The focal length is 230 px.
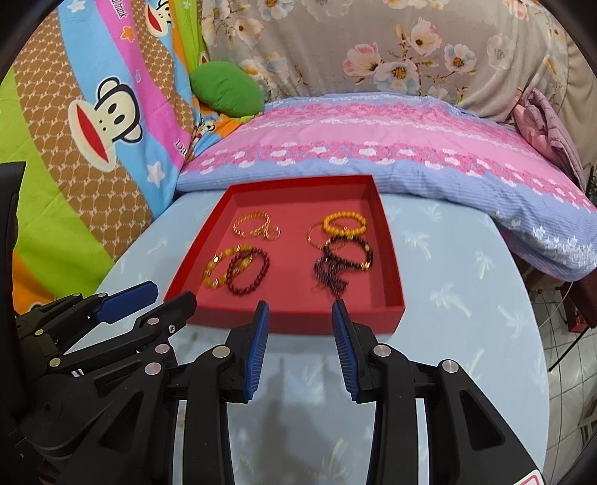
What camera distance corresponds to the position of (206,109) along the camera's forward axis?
73.1cm

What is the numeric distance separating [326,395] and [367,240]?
20.2 cm

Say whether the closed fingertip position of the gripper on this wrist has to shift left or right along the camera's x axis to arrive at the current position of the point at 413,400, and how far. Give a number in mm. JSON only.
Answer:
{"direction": "right", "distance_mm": 33}

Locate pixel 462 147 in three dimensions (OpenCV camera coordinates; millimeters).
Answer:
(419, -268, 443)

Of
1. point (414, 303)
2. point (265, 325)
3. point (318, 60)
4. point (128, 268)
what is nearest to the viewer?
point (265, 325)

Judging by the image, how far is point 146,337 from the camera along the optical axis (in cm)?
8.4

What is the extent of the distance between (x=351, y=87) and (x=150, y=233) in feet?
3.410

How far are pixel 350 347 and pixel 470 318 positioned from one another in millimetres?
202

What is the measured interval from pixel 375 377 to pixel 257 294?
0.696 ft

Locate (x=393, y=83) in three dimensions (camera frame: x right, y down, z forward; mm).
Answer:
(438, -779, 800)

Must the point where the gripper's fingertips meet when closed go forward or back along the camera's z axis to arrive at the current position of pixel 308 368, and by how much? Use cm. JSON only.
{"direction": "forward", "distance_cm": 6.8}

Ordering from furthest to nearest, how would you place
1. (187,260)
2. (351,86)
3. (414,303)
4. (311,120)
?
(351,86) > (311,120) > (187,260) > (414,303)

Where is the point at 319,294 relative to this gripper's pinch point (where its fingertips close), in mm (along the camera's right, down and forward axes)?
(21, 12, 124)

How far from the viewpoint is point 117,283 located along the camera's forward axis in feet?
1.017

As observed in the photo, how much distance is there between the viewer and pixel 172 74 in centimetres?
45.7

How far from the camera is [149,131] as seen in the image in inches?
16.25

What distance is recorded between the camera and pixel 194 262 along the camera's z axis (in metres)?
0.275

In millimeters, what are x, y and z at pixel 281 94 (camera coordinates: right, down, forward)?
(-91, -786, 969)

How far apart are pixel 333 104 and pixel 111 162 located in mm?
823

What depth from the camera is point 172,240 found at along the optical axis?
0.377 metres

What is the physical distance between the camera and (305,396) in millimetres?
177

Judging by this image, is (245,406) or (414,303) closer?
(245,406)

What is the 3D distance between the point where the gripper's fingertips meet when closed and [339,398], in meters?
0.108

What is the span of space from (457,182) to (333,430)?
1.319 ft

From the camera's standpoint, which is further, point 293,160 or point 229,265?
point 293,160

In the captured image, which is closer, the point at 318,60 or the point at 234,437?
the point at 234,437

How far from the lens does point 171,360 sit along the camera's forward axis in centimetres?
7.3
